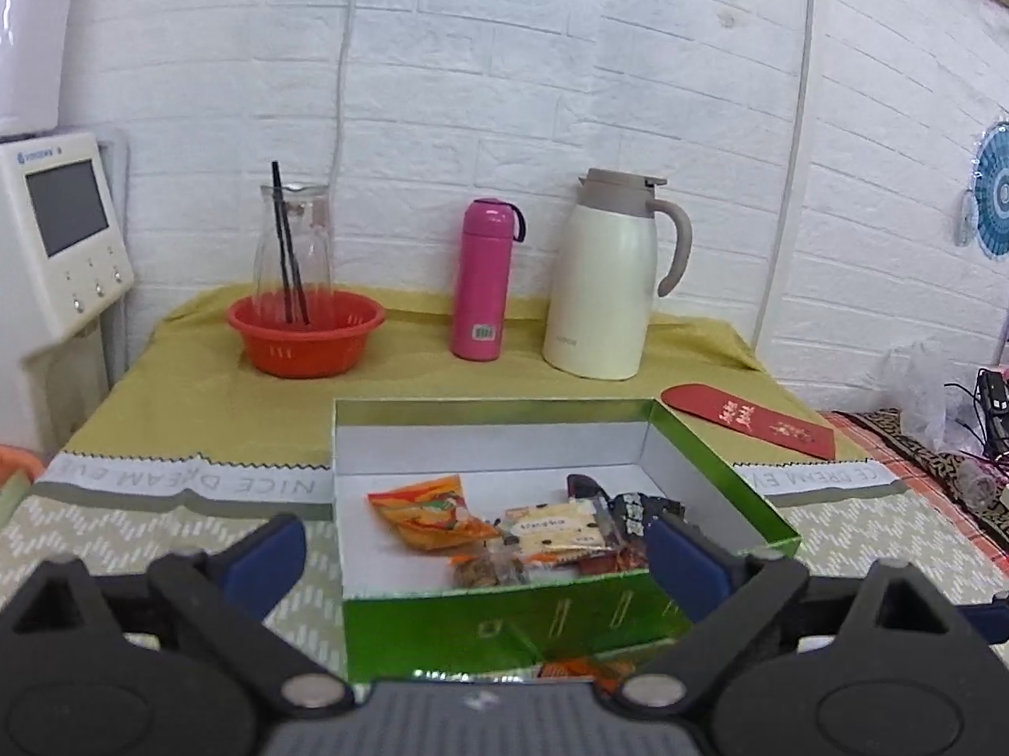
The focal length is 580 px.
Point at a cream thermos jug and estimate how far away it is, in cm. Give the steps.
Location: (608, 251)
Opposite edges: (594, 378), (643, 175)
Size in pixels = √((643 − 594)² + (378 − 175)²) = 209 px
Actual size ≈ 25.9 cm
Depth = focal length × actual size ÷ size in pixels = 580 × 25.9 ÷ 209 = 71.9 cm
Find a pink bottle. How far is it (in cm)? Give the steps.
Location: (492, 223)
Opposite edges: (478, 361), (497, 199)
Size in pixels = √((497 − 478)² + (361 − 199)²) = 163 px
Actual size ≈ 20.3 cm
Depth = focal length × actual size ÷ size in pixels = 580 × 20.3 ÷ 163 = 72.2 cm
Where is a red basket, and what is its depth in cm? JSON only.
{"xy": [280, 353], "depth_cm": 58.9}
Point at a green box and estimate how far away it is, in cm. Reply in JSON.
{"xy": [513, 451], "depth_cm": 48.2}
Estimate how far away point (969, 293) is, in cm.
93.8
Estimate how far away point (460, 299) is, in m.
0.716
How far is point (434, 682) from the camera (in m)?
0.062
